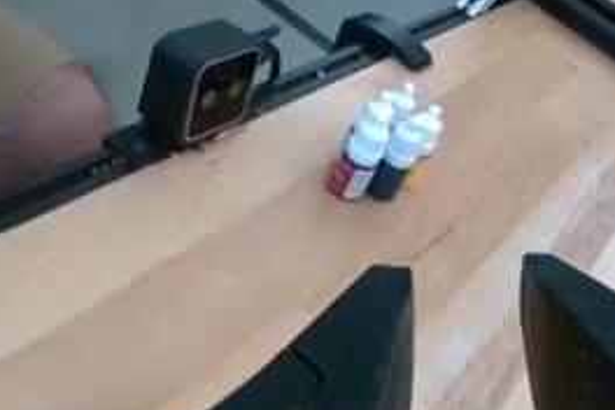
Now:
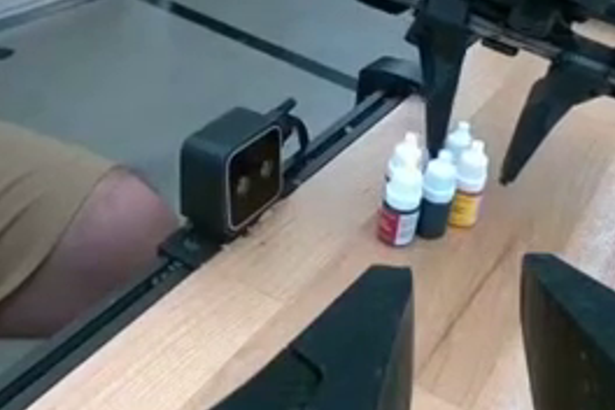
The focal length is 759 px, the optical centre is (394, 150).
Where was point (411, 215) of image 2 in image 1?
[367, 172]
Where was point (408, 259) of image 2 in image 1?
[353, 214]
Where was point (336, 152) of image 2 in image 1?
[303, 93]
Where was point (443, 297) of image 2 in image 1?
[379, 258]
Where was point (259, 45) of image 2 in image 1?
out of view
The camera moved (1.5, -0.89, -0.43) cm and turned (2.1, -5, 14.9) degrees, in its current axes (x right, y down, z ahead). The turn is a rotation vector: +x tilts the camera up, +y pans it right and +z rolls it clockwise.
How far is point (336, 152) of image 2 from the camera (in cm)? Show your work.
In image 1: (303, 93)
Lens distortion: small
With the camera's turn undone = (303, 93) rotated by (-2.1, 5, -14.9) degrees = (361, 137)
Shift in x = 361 − 336 = 25 px
Pixels from centre = 361 − 394 = -33 px
Depth = (focal length × move right − pixels from centre × move ahead) ÷ shift = (759 × 1.5 − (-33) × (-0.43)) ÷ 25 = (1138.5 − 14.19) ÷ 25 = 1124.31 ÷ 25 = 45.0 cm
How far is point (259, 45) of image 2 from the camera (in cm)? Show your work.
In image 1: out of view, so can't triangulate
Estimated depth ≈ 226.4 cm
